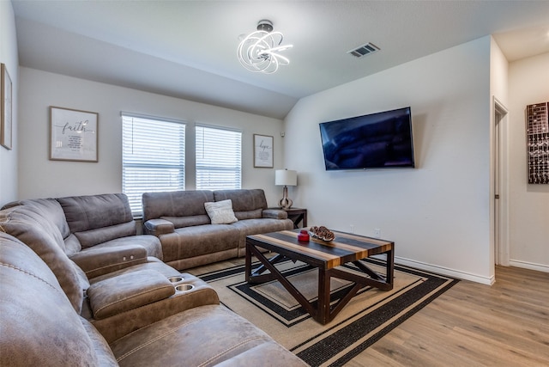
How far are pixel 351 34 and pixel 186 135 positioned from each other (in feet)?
9.13

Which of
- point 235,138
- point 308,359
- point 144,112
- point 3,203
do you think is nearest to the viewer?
point 308,359

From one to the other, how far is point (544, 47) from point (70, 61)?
552 centimetres

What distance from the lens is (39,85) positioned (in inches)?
122

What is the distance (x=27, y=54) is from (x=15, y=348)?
144 inches

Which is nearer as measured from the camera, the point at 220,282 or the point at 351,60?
the point at 220,282

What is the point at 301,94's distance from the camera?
4914mm

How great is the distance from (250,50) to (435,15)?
1.91 m

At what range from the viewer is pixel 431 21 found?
2.63 metres

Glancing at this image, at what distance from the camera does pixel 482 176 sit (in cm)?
293

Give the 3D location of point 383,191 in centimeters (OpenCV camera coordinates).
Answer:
(155, 11, 381)

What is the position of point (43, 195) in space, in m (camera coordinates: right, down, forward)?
(-2.71, 0.14, 3.14)

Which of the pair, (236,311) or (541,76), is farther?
(541,76)

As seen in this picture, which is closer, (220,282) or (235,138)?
(220,282)

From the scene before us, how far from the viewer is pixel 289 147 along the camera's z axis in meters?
5.39

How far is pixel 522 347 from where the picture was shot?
183 cm

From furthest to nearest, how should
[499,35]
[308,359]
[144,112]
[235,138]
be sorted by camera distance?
[235,138] → [144,112] → [499,35] → [308,359]

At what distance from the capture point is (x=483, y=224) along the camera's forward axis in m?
2.92

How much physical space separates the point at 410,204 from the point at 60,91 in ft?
15.1

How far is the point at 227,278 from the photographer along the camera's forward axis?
3064 millimetres

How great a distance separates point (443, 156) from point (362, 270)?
1685 millimetres

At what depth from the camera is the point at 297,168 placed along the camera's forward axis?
5.20m

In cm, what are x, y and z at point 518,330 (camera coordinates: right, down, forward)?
(185, 111, 203)
